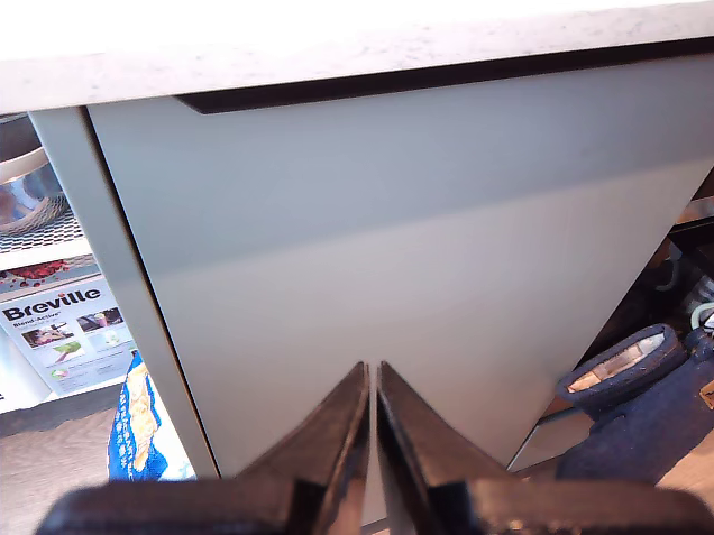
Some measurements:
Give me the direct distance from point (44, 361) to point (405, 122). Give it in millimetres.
787 millimetres.
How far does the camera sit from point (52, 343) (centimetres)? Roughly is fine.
79 centimetres.
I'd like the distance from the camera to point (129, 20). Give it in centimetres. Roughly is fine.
19 centimetres.
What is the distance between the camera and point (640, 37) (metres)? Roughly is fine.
0.24 metres.
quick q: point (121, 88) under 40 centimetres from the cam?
Yes.
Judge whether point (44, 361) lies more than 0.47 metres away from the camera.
Yes.
